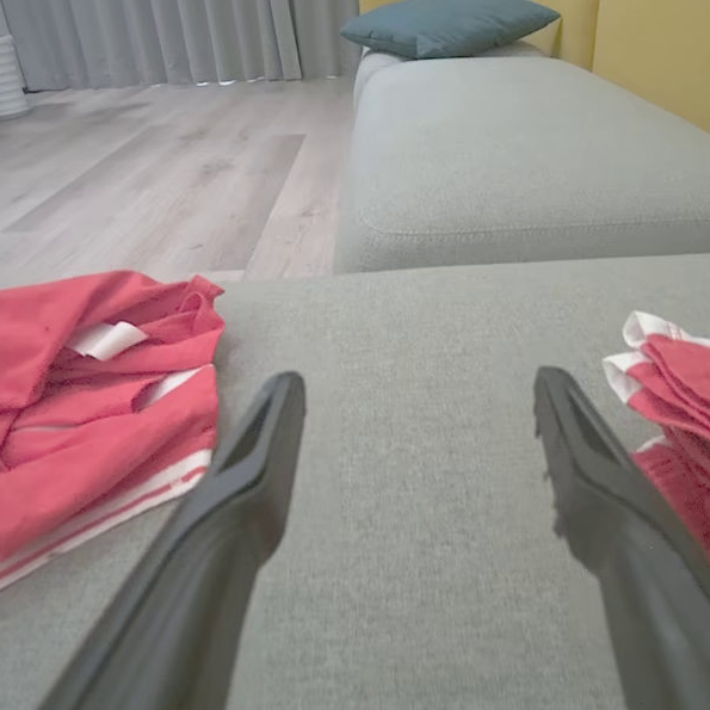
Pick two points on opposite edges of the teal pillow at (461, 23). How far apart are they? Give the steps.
Actual span ~ 64.6 cm
Edges: (341, 30), (557, 18)
Apparent span = sqrt((557 - 341)**2 + (30 - 18)**2) = 216 px
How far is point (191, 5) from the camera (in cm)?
331.0
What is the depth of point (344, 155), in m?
2.09
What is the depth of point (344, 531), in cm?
24.1
